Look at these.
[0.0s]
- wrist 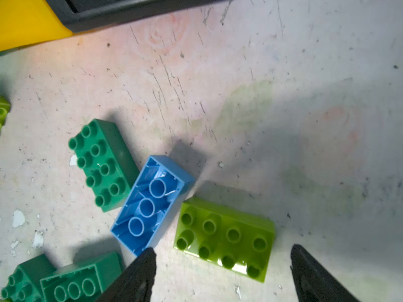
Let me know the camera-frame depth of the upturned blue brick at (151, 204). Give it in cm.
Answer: 13.3 centimeters
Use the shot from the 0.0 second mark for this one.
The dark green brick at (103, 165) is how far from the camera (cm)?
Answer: 13.9 centimeters
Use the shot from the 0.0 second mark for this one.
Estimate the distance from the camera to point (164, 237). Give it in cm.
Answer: 14.7 centimeters
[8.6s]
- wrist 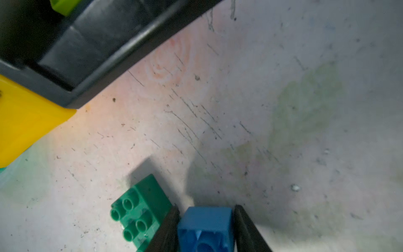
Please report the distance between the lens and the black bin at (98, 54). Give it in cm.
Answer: 7.2 centimeters
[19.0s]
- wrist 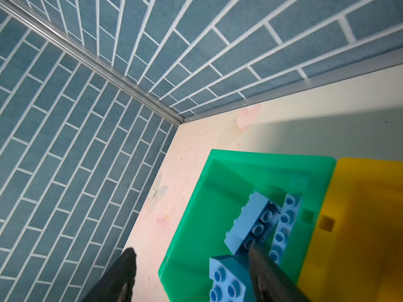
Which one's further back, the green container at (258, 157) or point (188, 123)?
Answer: Point (188, 123)
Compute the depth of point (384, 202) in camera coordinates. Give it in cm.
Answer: 9.2 centimeters
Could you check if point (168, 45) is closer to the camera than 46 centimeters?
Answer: Yes
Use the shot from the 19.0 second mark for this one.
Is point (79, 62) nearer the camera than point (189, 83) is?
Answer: No
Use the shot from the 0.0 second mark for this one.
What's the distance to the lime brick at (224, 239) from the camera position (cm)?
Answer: 10.8 centimeters
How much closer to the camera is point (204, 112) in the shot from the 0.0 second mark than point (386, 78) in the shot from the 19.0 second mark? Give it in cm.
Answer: 4.1 centimeters
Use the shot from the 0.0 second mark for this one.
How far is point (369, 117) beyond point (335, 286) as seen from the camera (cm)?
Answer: 3.9 centimeters
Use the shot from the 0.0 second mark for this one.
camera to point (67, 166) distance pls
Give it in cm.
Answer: 18.4 centimeters
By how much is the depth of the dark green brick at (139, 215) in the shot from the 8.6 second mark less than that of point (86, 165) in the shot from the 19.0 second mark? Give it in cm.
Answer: 39.5 centimeters
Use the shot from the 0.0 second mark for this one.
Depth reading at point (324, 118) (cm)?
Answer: 10.5 centimeters
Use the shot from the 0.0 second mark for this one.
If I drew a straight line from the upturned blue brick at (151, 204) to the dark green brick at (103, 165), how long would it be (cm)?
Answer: 4.6 centimeters
